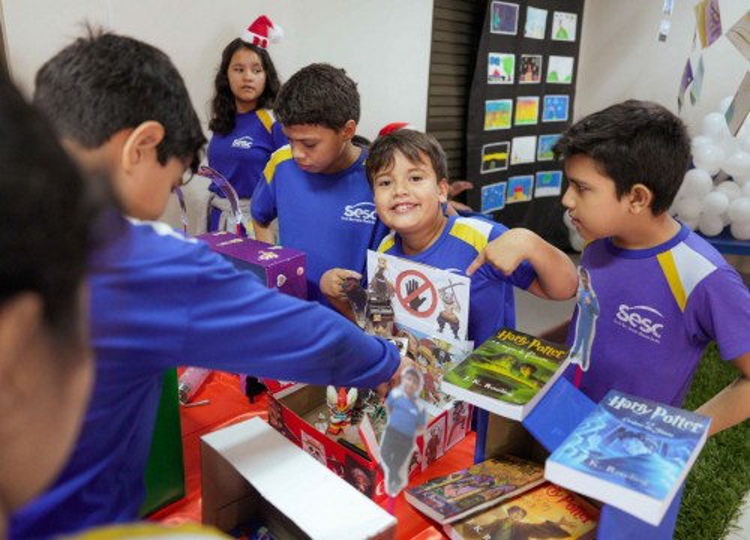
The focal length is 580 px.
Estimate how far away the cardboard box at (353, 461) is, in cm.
104.7
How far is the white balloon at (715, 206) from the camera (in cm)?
352.1
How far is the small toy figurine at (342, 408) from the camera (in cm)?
109.9
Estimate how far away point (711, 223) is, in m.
3.607
